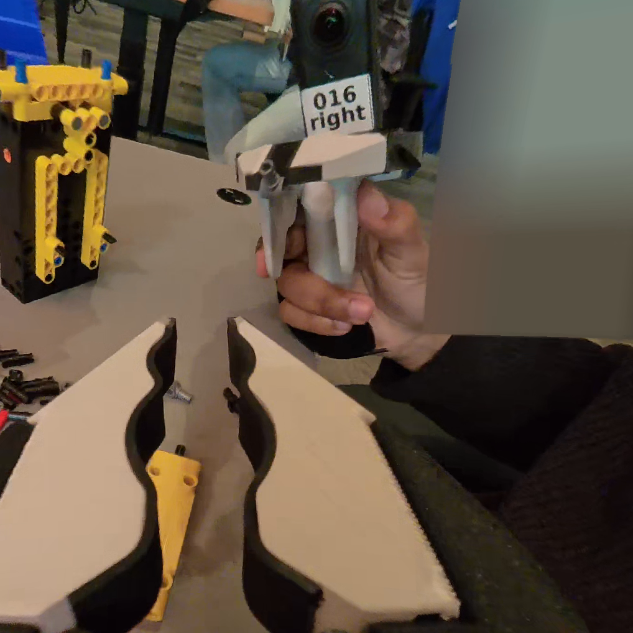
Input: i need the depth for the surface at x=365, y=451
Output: 90 millimeters.
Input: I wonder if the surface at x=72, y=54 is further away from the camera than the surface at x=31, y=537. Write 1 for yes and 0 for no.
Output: 1
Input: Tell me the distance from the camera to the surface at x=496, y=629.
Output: 64 millimeters.
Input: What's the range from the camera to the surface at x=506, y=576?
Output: 72 millimeters.
